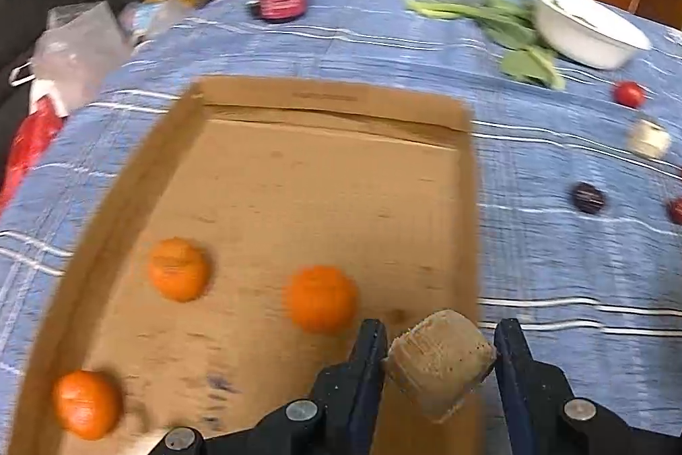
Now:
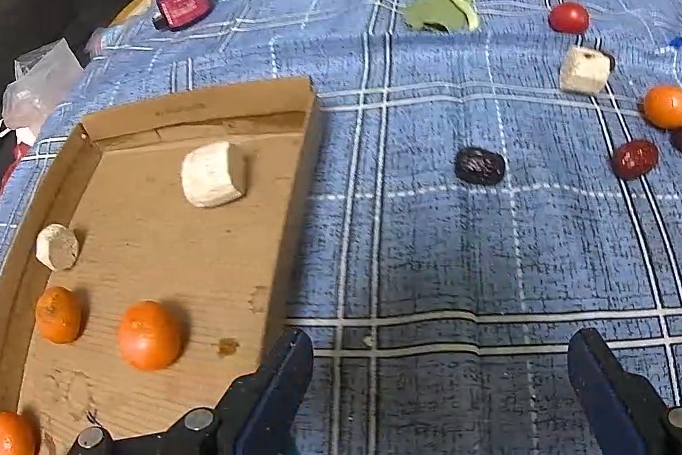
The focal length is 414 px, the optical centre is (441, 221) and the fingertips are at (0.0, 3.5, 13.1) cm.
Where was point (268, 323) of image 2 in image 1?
[455, 300]
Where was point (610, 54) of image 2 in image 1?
[659, 128]
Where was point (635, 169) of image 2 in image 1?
out of view
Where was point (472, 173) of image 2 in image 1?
[584, 202]
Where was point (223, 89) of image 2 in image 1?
[376, 90]
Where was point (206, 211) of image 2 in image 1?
[353, 196]
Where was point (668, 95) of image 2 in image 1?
out of view
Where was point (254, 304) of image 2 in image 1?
[423, 282]
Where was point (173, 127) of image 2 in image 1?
[302, 111]
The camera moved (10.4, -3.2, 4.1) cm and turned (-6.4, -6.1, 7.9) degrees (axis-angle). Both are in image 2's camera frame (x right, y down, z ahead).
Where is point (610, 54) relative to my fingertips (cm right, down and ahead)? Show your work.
In image 1: (659, 128)
Lens distortion: too large to triangulate
Depth ≈ 28.3 cm
Right of the camera ≈ 13.1 cm
Down from the camera ≈ -13.0 cm
From the fingertips = (right, down, depth) − fingertips = (13.1, -13.0, 28.3) − (0.0, 3.5, 13.1) = (13.1, -16.5, 15.2) cm
If I closed now, would that point be between the fingertips? no
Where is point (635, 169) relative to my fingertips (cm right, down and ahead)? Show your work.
In image 1: out of view, so can't triangulate
Depth ≈ 21.3 cm
Right of the camera ≈ 10.9 cm
Down from the camera ≈ -2.9 cm
From the fingertips = (right, down, depth) − fingertips = (10.9, -2.9, 21.3) − (0.0, 3.5, 13.1) = (10.9, -6.4, 8.2) cm
If I closed now, would that point be between the fingertips? no
